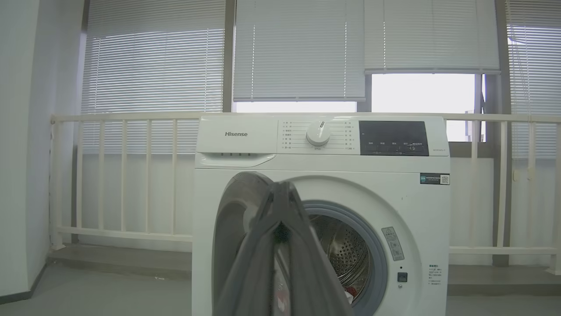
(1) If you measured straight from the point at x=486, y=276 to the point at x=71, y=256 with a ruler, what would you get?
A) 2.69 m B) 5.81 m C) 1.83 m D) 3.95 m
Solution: A
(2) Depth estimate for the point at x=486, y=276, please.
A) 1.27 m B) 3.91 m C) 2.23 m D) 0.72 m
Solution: A
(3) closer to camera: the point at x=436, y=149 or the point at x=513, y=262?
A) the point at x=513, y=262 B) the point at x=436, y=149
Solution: B
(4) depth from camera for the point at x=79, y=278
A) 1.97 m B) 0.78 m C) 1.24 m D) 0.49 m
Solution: C
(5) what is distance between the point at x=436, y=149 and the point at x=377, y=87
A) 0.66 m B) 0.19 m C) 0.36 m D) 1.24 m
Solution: D
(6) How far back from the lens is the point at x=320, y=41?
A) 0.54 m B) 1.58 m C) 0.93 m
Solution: B
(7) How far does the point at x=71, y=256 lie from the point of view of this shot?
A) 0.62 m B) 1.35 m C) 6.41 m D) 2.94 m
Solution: B
